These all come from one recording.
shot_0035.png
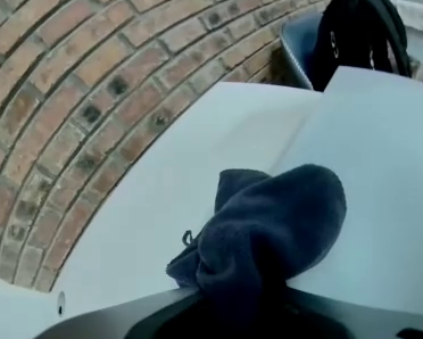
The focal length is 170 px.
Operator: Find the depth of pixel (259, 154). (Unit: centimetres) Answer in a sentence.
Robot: It's about 24.1 cm away.
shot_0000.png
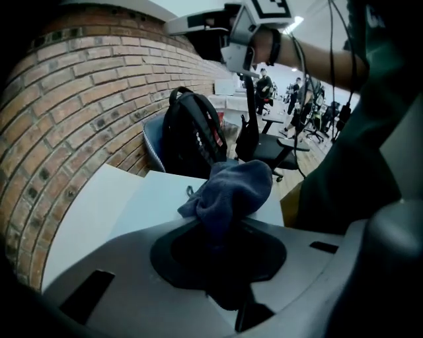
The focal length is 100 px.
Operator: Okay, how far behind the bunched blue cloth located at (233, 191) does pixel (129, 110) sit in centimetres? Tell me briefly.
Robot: About 26.5 cm.
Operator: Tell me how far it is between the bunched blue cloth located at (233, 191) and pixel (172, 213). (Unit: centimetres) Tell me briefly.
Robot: 8.9 cm or so.
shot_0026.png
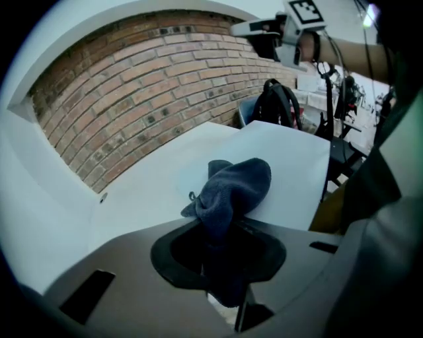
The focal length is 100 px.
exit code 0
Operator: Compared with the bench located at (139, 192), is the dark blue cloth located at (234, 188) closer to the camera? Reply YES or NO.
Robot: YES
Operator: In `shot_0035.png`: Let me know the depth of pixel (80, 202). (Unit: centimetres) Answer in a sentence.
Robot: It's roughly 35.5 cm from the lens.
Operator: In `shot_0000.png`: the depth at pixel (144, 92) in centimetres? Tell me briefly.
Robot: Roughly 39.0 cm from the viewpoint.
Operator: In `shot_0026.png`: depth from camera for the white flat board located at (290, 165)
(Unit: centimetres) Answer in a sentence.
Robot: It's about 15.8 cm away.
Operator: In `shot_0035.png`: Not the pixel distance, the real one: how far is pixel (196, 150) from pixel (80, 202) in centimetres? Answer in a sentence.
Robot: It comes to 30.5 cm.
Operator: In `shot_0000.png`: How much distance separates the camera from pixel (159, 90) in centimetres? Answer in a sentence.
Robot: It's roughly 48.6 cm from the lens.
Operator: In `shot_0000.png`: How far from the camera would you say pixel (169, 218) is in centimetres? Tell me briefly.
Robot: Roughly 11.6 cm from the viewpoint.
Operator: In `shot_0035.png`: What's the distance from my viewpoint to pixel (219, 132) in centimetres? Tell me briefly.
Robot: Approximately 31.6 cm.
